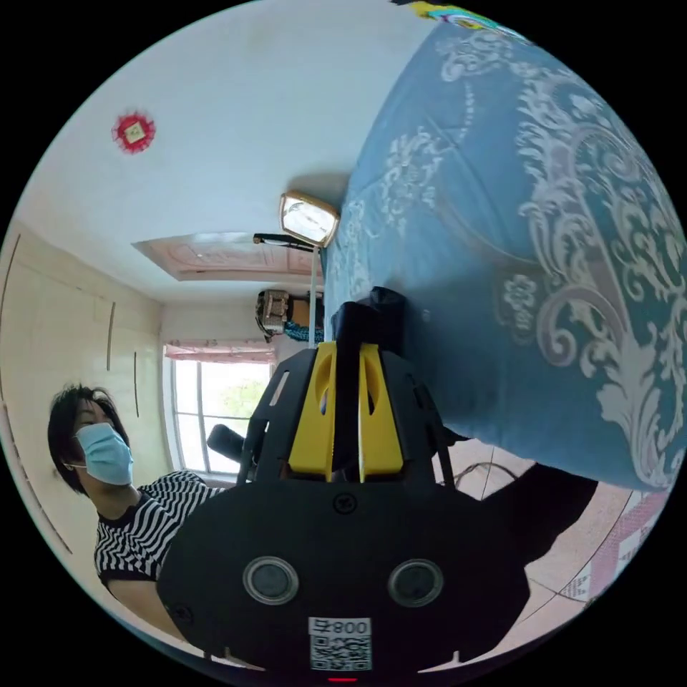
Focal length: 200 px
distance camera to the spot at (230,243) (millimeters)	1454
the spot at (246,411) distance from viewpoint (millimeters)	3304
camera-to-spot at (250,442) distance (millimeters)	66
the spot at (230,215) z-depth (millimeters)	978
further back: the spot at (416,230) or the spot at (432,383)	spot at (416,230)
